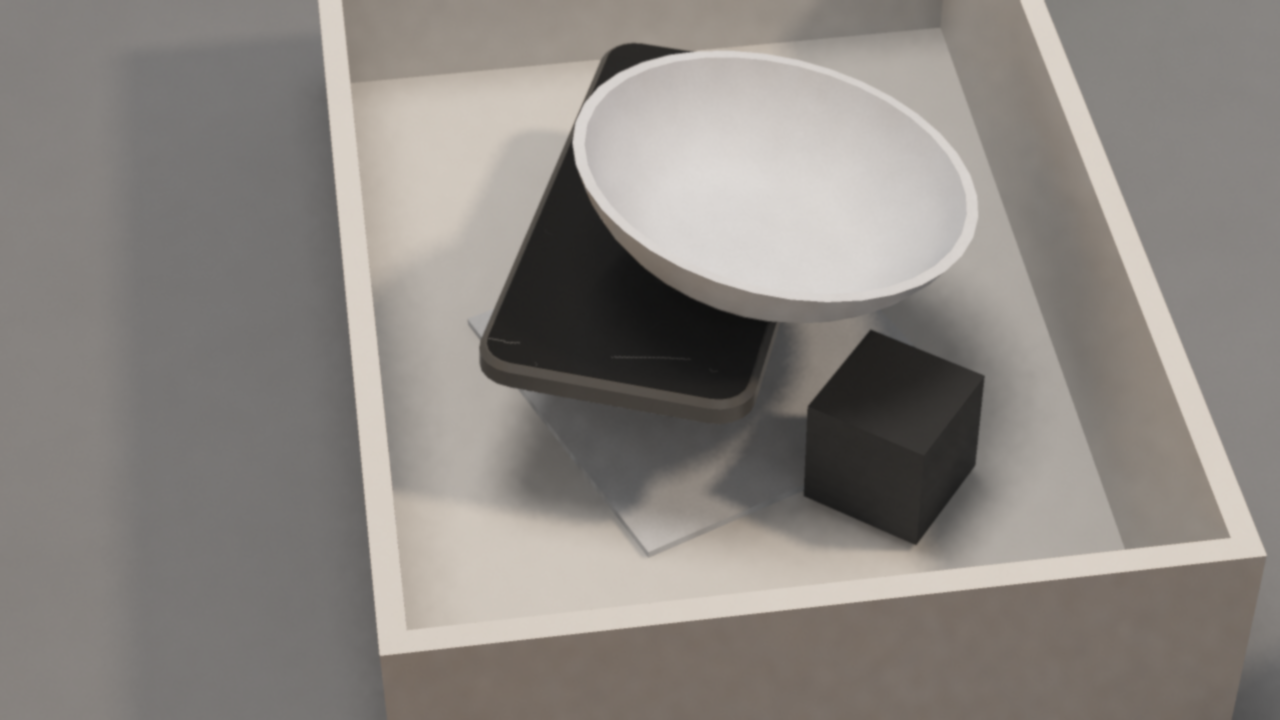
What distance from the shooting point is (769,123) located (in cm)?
77.3

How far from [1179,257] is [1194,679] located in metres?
0.190

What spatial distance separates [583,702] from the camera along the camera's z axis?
636 millimetres

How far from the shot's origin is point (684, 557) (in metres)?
0.731

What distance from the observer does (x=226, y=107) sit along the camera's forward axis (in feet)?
2.861

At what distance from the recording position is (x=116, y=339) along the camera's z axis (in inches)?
31.39

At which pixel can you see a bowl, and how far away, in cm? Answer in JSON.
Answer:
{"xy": [773, 185], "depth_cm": 76.8}

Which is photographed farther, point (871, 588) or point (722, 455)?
point (722, 455)

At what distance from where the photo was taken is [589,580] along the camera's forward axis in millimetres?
726

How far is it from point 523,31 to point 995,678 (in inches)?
12.01

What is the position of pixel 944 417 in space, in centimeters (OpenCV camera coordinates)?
(7.8, 1.5, 71.7)

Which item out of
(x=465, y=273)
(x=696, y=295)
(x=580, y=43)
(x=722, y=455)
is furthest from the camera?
(x=580, y=43)

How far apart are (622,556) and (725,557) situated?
2.7 centimetres

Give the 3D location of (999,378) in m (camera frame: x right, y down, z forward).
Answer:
(0.099, 0.005, 0.778)

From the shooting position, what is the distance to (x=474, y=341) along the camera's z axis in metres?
0.791

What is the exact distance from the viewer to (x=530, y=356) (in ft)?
2.359

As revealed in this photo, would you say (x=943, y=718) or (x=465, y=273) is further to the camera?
(x=465, y=273)

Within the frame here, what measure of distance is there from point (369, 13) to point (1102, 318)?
0.258m
